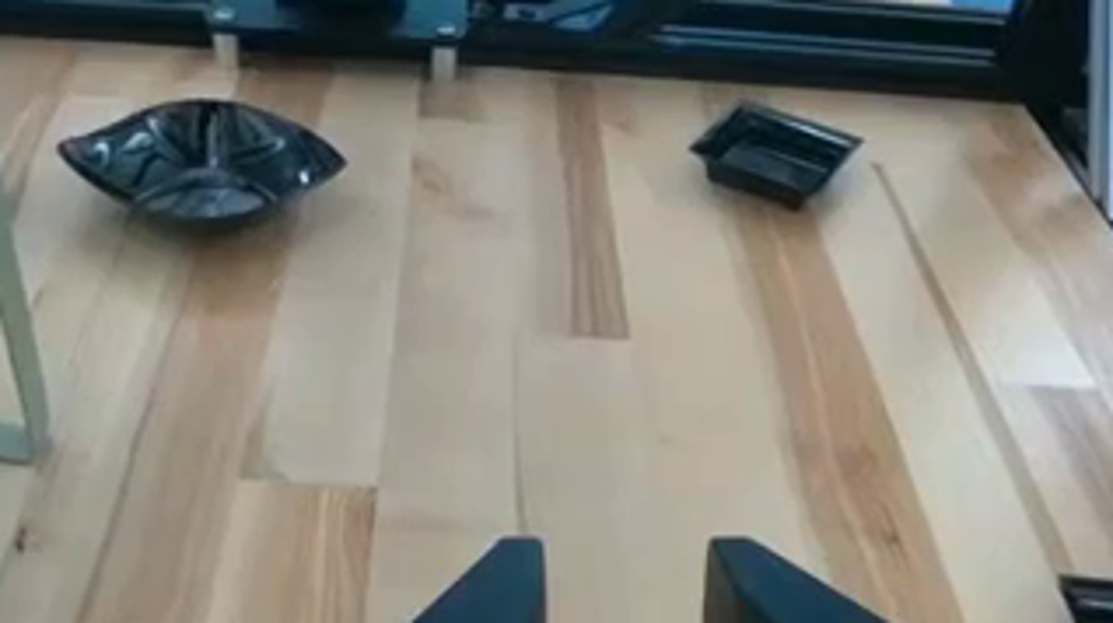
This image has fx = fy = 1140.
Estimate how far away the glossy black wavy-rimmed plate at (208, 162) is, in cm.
44.3
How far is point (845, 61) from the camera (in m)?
0.587
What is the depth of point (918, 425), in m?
0.402
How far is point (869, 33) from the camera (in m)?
0.623
